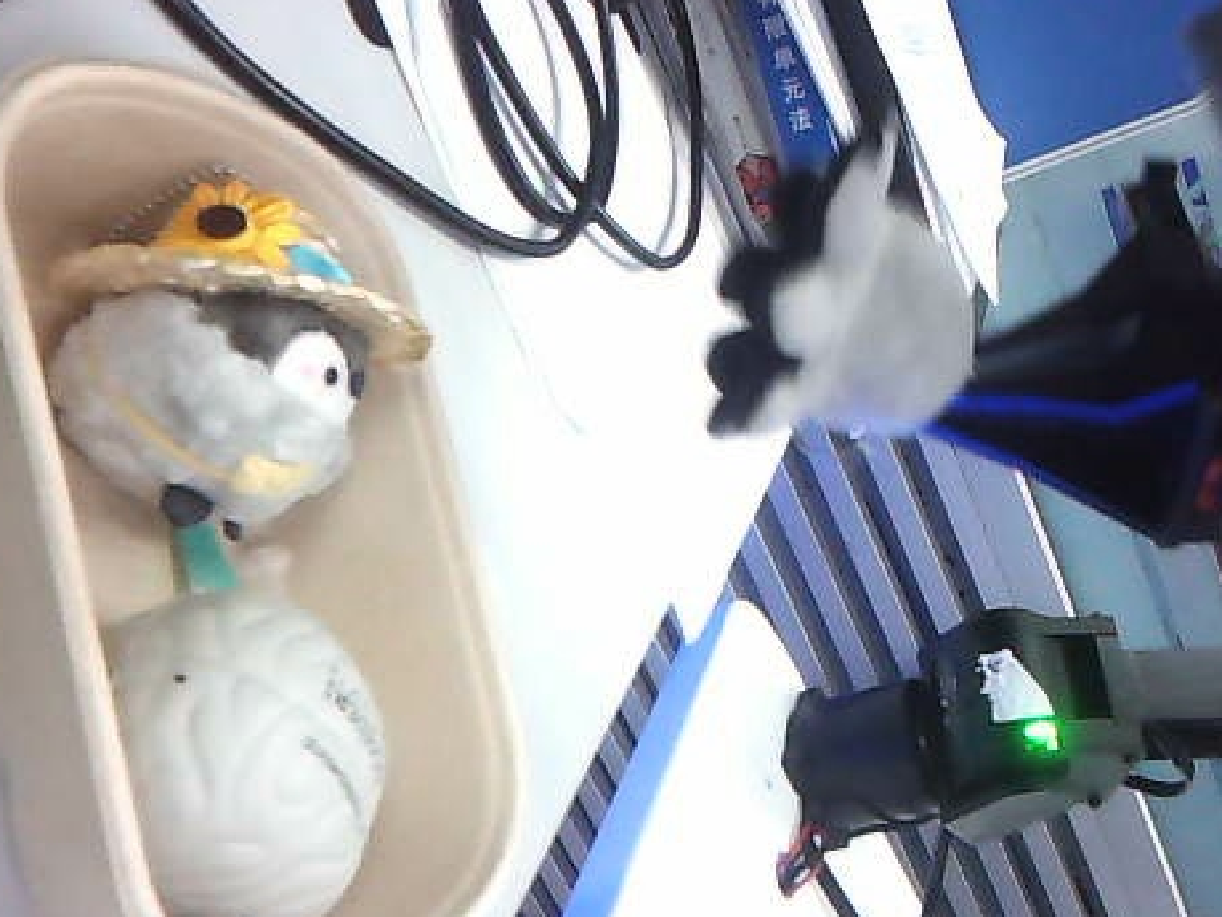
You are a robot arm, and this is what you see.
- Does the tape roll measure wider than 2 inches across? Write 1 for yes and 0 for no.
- Tape roll not visible.
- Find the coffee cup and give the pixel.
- No coffee cup in this image.
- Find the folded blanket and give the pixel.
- Not visible.
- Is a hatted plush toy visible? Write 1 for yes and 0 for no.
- 1
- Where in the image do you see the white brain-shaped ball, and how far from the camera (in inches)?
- <243, 758>, 9 inches
